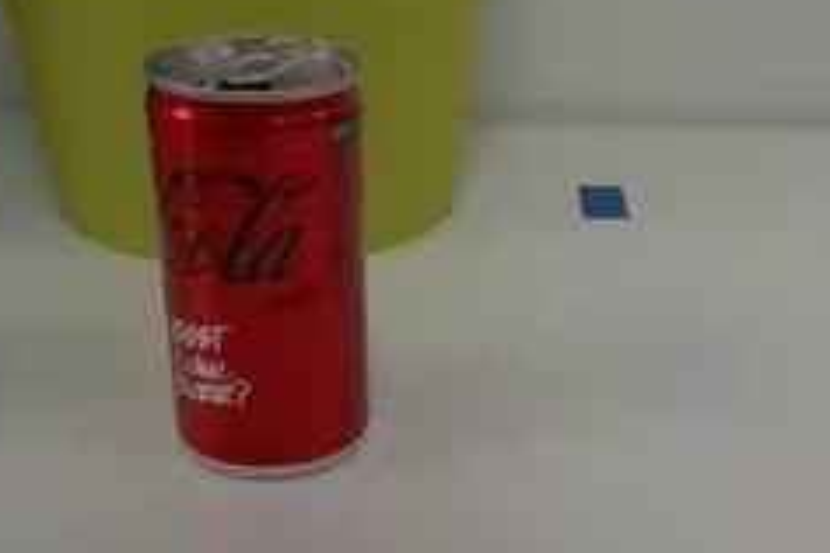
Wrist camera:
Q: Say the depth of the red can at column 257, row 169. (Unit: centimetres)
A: About 31.7 centimetres.
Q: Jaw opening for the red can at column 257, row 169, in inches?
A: About 2.0 inches.
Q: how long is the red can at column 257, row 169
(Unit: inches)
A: About 4.4 inches.
